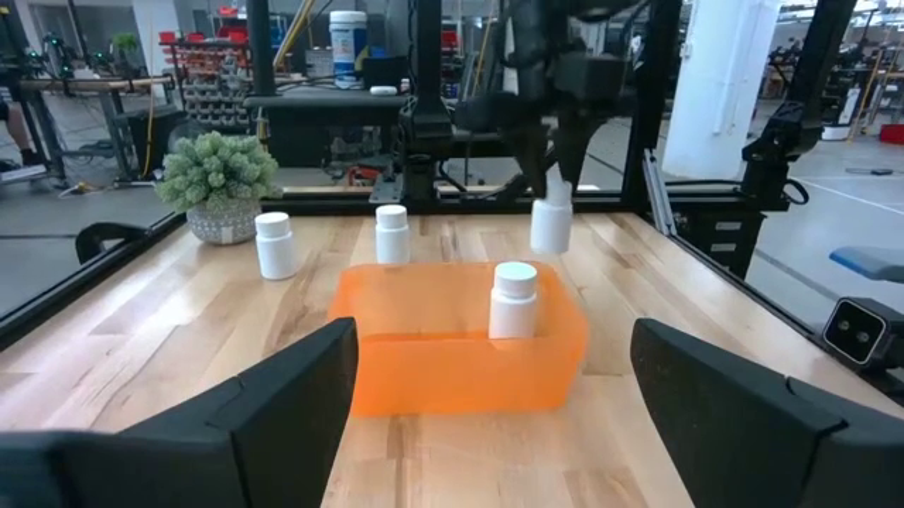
Query: Can you confirm the jaws are lined up with the bottle at column 513, row 295 to within 5 cm? Write 1 for yes and 0 for no.
Result: 0
Query: Relative to the gripper, how far over to the left or right is the orange basket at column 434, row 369? Use a full sentence.
Result: Lining my fingers up with the orange basket takes a sideways move of 2.6 cm to the left.
Query: In the direction the gripper is pointing, how far off is the orange basket? Use a full sentence.
Result: In the gripper's forward direction, the gap from the tips to the orange basket measures 18.4 cm.
Query: Tell me how far into the scene the bottle at column 513, row 295 sits, measured from the camera. Use a full sentence.
Result: The depth of the bottle at column 513, row 295 is 38.4 cm.
Query: Figure out if the end effector must move up or down in its own image frame to point at the orange basket. Use a full sentence.
Result: Going by the hand-eye camera, the hand must shift toward the orange basket down.
